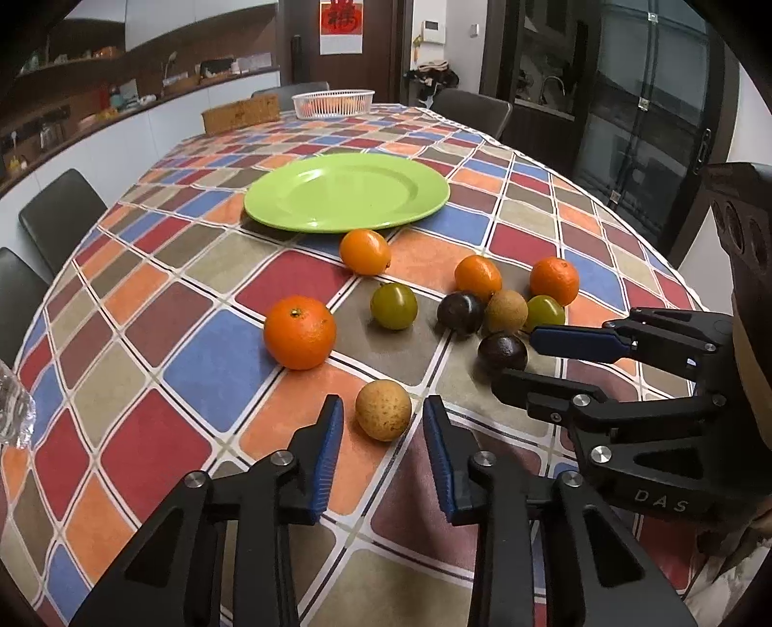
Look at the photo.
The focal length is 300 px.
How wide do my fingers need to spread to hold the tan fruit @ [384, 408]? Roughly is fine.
Probably around 25 mm.
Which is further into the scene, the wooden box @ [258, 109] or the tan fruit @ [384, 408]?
Probably the wooden box.
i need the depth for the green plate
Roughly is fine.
That's 303 mm.
